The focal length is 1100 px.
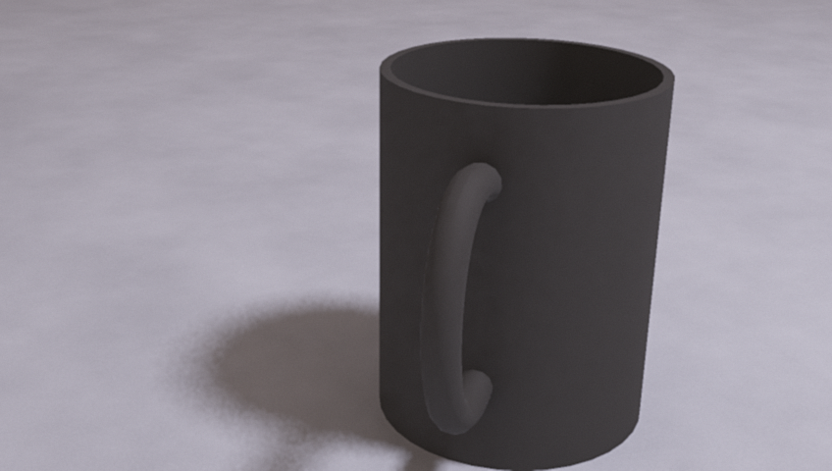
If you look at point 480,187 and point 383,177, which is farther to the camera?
point 383,177

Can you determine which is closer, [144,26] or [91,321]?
[91,321]

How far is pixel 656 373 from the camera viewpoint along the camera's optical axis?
0.36 metres

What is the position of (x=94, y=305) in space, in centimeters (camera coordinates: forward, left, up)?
(39.9, 11.7, -2.6)

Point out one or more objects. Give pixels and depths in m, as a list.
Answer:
- mug (529,245): 0.280 m

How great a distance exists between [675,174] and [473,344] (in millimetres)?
281

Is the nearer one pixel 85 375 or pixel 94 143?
pixel 85 375

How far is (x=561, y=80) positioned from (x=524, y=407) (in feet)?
0.34

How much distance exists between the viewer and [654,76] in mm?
310

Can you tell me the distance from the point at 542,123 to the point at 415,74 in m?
0.07

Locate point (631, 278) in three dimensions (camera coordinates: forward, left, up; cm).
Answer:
(29.6, -5.8, -1.2)

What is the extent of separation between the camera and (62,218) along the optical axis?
478 mm

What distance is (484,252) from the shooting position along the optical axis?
0.928ft

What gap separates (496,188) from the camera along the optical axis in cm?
27.1

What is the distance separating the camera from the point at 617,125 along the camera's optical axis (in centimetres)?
27.3

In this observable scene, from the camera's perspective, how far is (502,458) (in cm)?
30.5

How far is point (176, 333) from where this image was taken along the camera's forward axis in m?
0.38

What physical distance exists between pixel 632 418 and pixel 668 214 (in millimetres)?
189
